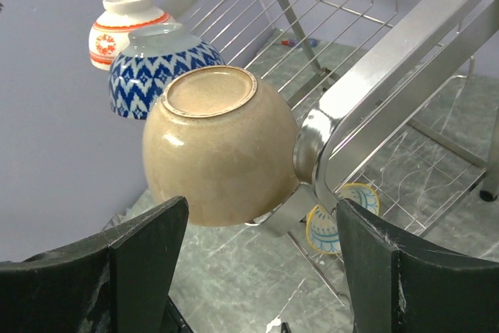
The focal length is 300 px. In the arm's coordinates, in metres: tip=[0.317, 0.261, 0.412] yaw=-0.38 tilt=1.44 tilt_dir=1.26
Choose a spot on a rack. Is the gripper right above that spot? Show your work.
Rack: pixel (364, 95)
Going straight down, the gripper lands at: (387, 301)
Gap right in the image ≈ 0.058 m (as if seen from straight overhead; perspective puts the point's pixel left of the landing spot)
Gap up in the image ≈ 0.049 m
Image right, in the arm's axes = (cos(yaw), sin(yaw)) = (cos(-0.38), sin(-0.38)) = (0.929, -0.371)
Image up, in the arm's axes = (-sin(yaw), cos(yaw)) = (0.371, 0.929)
Move = gap right · image right + gap up · image up = 0.058 · (0.929, -0.371) + 0.049 · (0.371, 0.929) = (0.072, 0.024) m
New position = tip + move = (0.317, 0.261) + (0.072, 0.024) = (0.389, 0.285) m
Length of the move = √(0.072² + 0.024²) = 0.076 m
Lined up (within 0.02 m)? 0.076 ≥ 0.02, so no
